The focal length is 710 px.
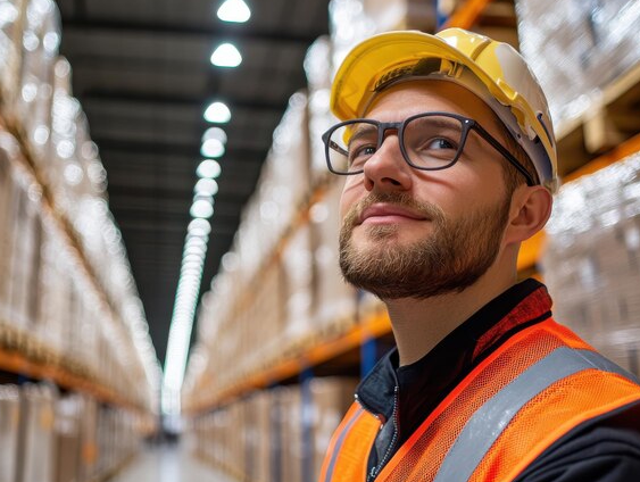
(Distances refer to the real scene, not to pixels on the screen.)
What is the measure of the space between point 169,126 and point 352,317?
830 centimetres

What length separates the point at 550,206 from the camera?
149cm

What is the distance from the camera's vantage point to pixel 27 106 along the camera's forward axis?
4.17 meters

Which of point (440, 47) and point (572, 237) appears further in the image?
point (572, 237)

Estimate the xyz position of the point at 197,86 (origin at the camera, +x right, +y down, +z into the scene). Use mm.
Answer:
(-1775, -2227, 10241)

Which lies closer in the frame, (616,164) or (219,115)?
(616,164)

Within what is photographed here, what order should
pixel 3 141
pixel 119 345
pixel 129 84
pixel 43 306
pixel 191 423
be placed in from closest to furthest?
pixel 3 141
pixel 43 306
pixel 129 84
pixel 119 345
pixel 191 423

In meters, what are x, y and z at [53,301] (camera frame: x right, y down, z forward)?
(-2.11, 0.48, 5.63)

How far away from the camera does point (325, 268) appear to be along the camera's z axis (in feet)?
15.4

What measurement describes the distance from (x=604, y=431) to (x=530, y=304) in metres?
0.40

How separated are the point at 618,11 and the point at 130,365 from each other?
64.4 ft

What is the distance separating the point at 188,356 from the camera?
144 feet

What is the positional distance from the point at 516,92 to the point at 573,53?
26.7 inches

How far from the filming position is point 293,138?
19.6 ft

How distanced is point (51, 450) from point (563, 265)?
4990 mm

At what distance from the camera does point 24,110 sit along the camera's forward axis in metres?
4.07

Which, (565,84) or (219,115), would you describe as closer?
(565,84)

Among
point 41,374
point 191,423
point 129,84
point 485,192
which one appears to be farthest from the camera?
point 191,423

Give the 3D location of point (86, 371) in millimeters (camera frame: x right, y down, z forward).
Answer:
(-2694, 1504, 8225)

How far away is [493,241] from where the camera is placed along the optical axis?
4.51 feet

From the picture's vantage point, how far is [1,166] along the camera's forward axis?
3.80 m

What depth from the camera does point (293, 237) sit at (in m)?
6.02

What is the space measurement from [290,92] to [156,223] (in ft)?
27.6
